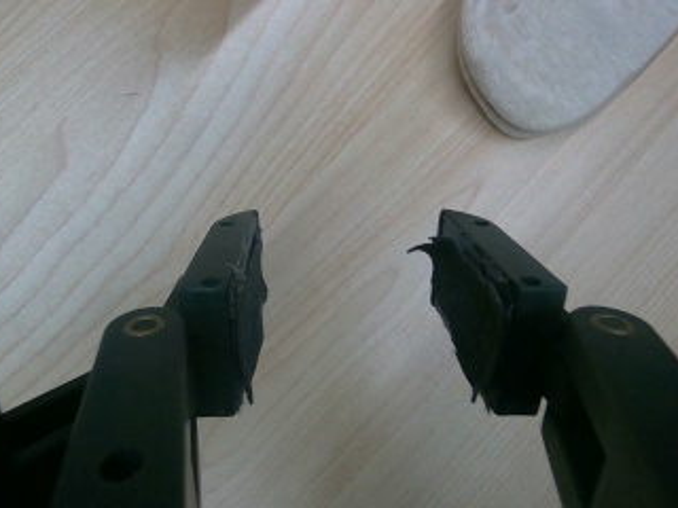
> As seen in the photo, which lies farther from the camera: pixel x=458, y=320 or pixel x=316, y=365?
pixel x=316, y=365
